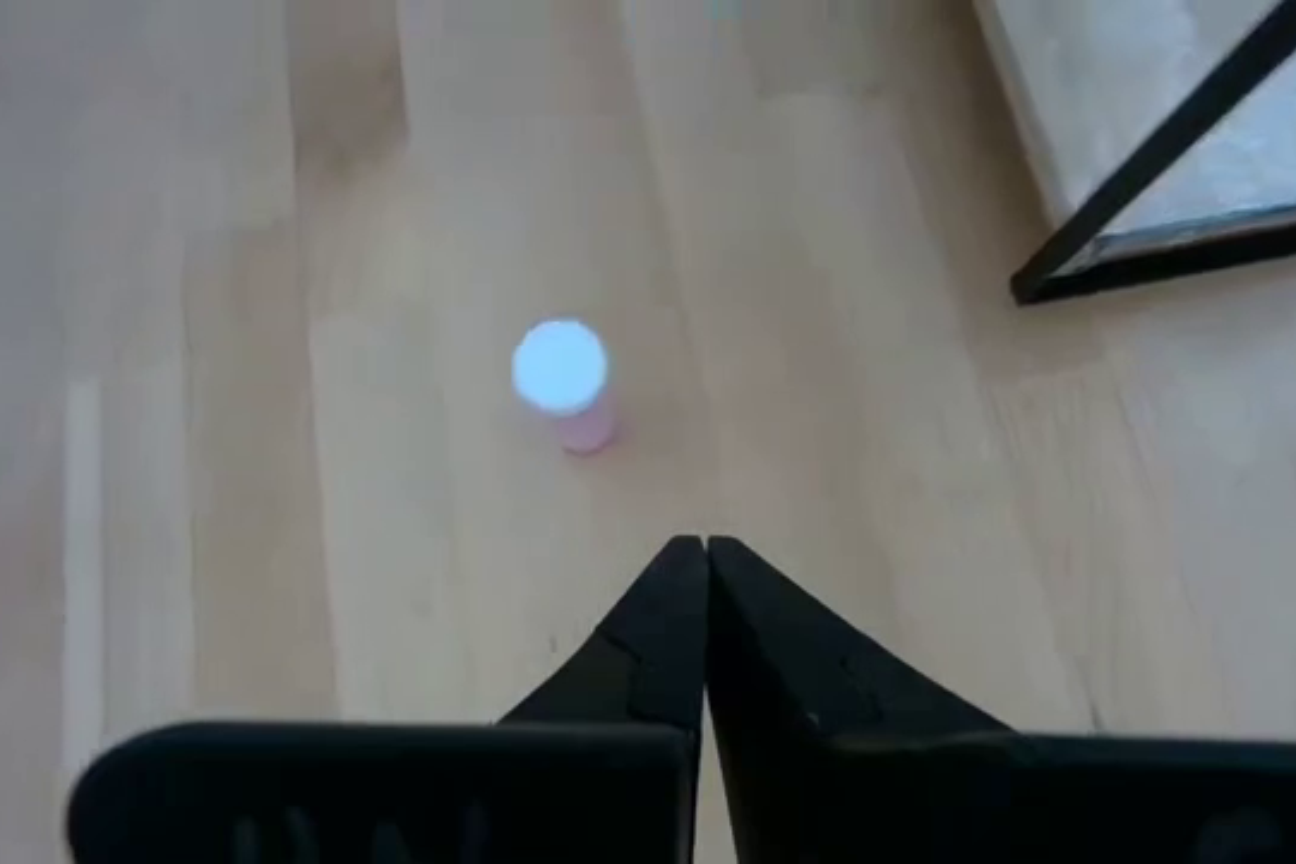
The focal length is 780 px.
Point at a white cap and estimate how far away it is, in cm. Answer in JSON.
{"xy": [560, 356], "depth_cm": 21.8}
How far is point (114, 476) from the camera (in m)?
0.28
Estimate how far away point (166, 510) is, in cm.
27.6
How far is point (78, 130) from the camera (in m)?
0.32
